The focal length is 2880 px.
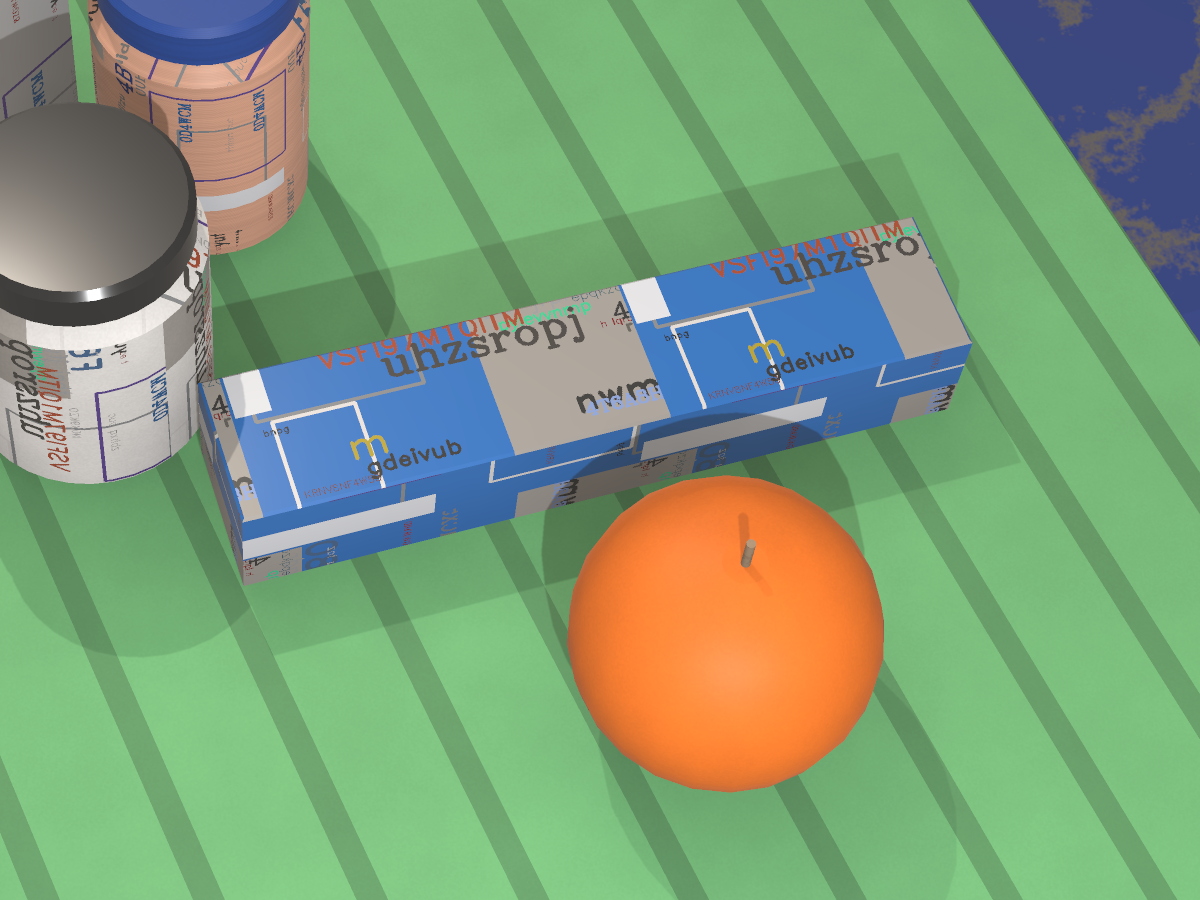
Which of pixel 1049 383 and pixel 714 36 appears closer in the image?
pixel 1049 383

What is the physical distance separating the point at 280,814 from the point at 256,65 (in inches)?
7.88

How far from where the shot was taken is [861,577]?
73.6 cm

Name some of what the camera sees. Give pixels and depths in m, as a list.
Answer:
- jar (99, 294): 0.723 m

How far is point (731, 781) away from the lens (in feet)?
2.408

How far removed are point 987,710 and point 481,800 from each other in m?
0.142

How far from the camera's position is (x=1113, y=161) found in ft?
6.068

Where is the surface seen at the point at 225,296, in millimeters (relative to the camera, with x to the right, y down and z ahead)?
(-109, -45, 837)

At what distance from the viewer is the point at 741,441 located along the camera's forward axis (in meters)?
0.814

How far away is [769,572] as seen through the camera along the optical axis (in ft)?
2.361

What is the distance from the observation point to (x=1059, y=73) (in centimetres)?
188.3

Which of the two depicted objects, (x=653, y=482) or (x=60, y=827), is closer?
(x=60, y=827)

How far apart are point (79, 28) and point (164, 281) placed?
0.177 metres

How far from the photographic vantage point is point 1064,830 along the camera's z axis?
77.5 centimetres

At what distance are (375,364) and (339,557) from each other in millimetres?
54

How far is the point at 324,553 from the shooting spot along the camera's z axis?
788mm

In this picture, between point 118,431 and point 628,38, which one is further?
point 628,38

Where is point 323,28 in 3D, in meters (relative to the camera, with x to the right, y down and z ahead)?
(-0.086, -0.131, 0.891)
